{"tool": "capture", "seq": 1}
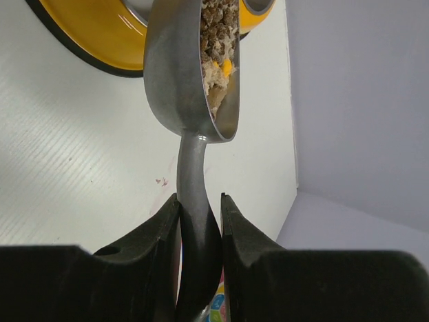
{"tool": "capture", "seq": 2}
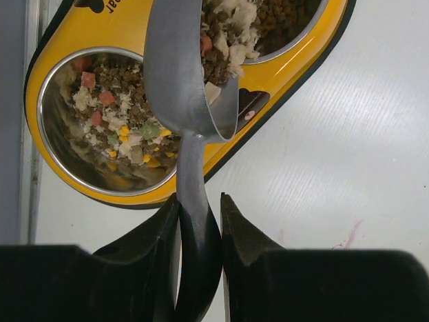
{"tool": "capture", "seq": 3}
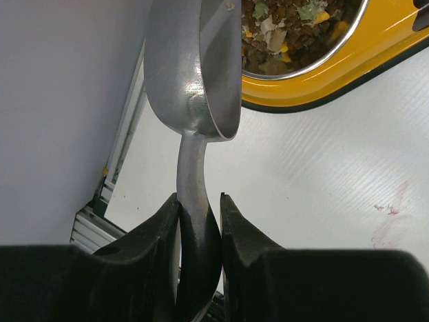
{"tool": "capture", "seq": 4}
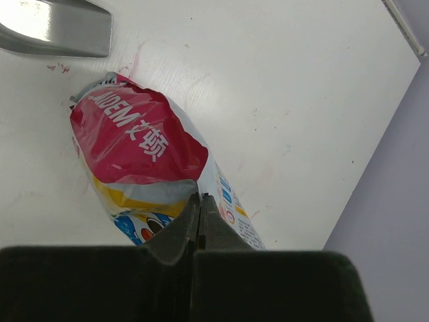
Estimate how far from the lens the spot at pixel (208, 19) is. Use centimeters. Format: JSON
{"result_cm": 41.6}
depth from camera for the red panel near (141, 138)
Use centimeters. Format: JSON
{"result_cm": 20.9}
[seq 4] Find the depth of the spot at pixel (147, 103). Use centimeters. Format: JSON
{"result_cm": 24.3}
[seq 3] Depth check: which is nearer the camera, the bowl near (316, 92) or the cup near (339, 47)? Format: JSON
{"result": "cup"}
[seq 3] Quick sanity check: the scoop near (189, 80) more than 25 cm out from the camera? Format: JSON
{"result": false}
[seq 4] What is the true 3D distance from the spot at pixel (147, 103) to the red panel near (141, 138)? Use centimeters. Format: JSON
{"result_cm": 4.9}
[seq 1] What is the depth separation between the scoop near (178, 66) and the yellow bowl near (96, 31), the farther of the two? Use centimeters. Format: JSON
{"result_cm": 9.6}
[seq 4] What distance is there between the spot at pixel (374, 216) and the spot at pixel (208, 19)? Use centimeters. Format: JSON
{"result_cm": 70.4}
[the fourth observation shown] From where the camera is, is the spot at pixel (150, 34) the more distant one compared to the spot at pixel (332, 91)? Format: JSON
{"result": false}
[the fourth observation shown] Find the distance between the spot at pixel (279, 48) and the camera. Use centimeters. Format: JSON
{"result_cm": 49.9}
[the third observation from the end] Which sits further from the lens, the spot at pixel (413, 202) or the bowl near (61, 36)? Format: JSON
{"result": "spot at pixel (413, 202)"}
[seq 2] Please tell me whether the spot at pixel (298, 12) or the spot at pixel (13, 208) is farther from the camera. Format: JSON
{"result": "spot at pixel (13, 208)"}
